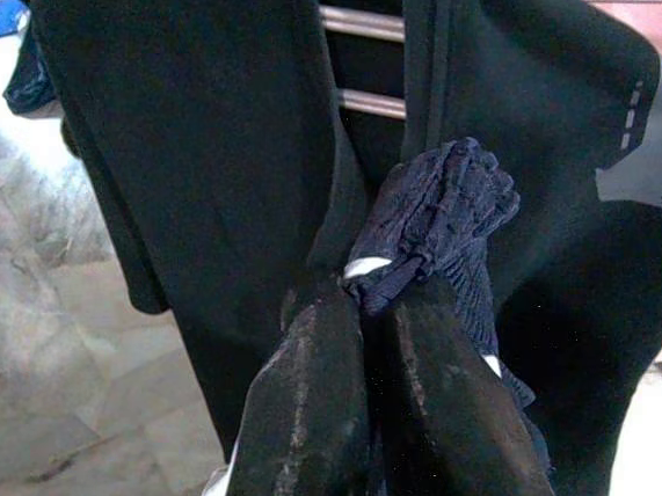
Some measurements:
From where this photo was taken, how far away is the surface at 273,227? ~0.309 meters
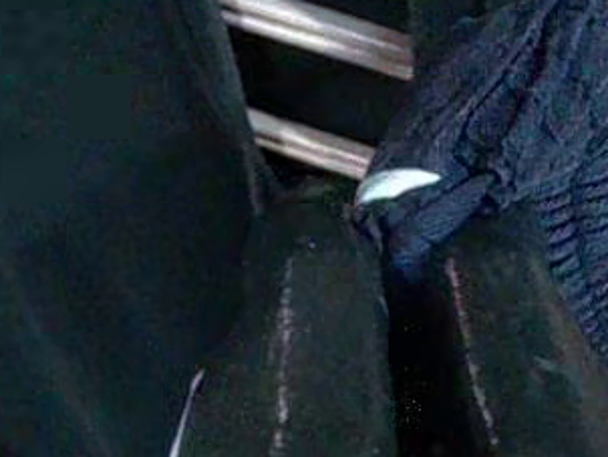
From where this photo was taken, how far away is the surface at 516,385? ~0.063 meters
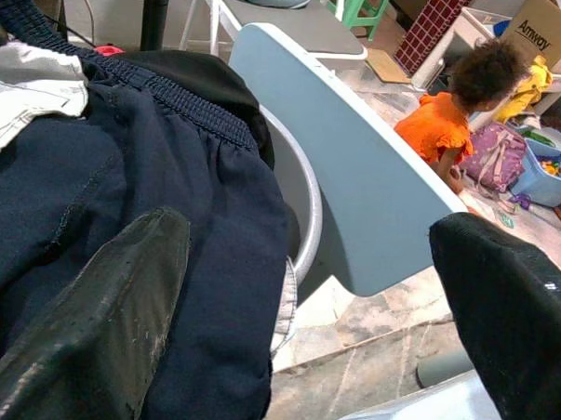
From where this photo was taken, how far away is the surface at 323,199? ~0.472 meters
